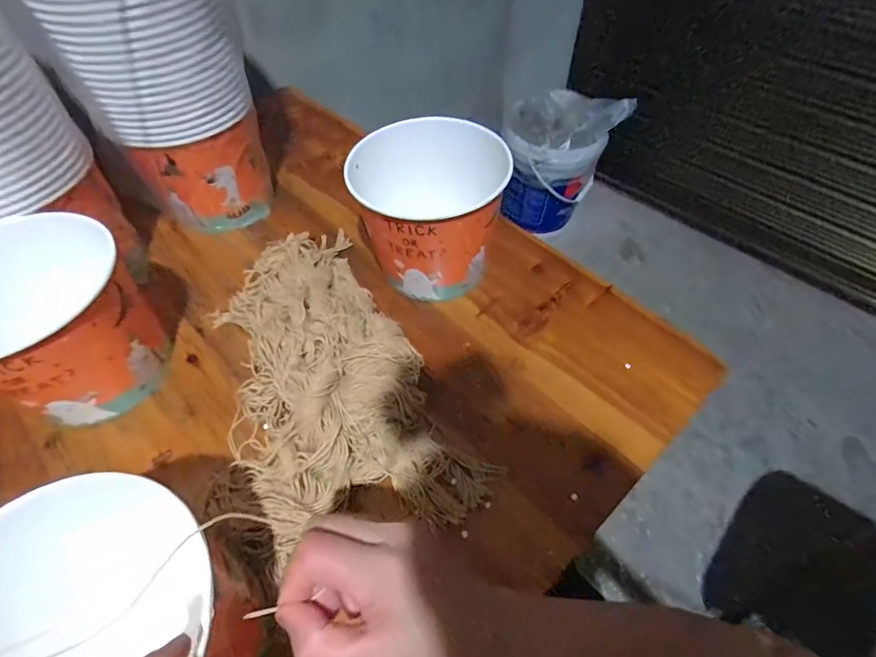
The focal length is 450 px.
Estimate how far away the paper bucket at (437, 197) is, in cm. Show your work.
Edge pixels: (429, 116), (429, 301)
True span ≈ 20.2 cm
Span in the image = 301 - 116 = 185 px
Distance = focal length * true span / span in the image = 450 * 20.2 / 185 = 49.1 cm
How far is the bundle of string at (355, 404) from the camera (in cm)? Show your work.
Edge pixels: (339, 230), (438, 523)
True span ≈ 29.5 cm
Span in the image = sqrt((438 - 339)^2 + (523 - 230)^2) = 309 px
Distance = focal length * true span / span in the image = 450 * 29.5 / 309 = 43.0 cm
